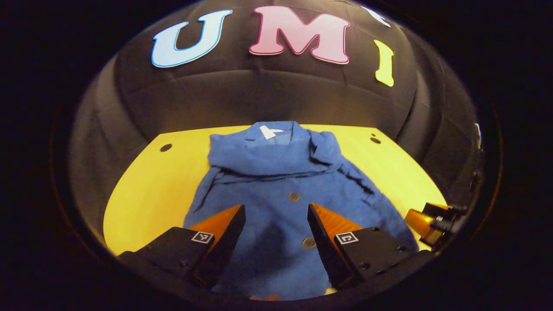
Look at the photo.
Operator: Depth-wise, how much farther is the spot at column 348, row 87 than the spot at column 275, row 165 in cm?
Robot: 14.5
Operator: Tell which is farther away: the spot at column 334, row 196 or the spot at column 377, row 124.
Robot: spot at column 377, row 124
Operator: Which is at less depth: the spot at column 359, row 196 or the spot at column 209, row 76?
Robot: spot at column 359, row 196
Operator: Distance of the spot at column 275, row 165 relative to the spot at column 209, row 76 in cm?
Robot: 42.7
